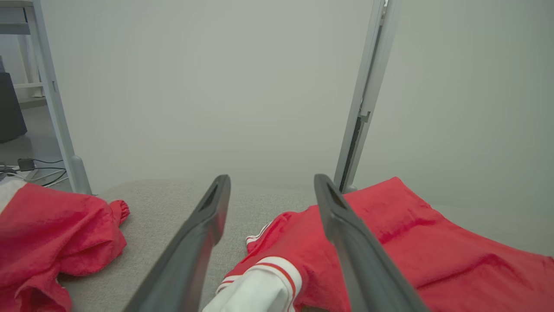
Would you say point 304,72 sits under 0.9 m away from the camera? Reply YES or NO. YES
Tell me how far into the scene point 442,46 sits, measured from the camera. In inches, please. 23.6 in
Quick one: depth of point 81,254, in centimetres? 20.3 cm
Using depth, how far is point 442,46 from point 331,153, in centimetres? 44.7 cm
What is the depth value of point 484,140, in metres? 0.692 m
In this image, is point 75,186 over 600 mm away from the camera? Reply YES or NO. YES
